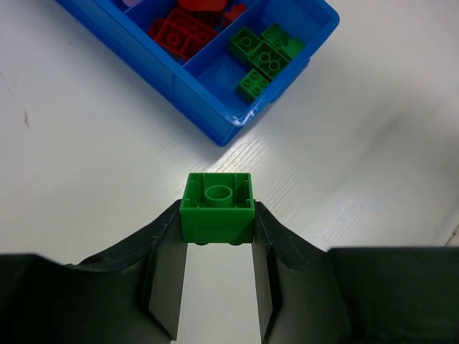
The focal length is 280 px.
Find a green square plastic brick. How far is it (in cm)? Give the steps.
Location: (217, 207)
Opposite edges: (180, 208), (254, 208)
Apparent size = 254 - 180 = 74 px
Physical size ≈ 3.3 cm
Depth = focal length * physical size / apparent size = 280 * 3.3 / 74 = 12.5 cm
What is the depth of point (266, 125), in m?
0.366
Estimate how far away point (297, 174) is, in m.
0.362
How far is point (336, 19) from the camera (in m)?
0.324
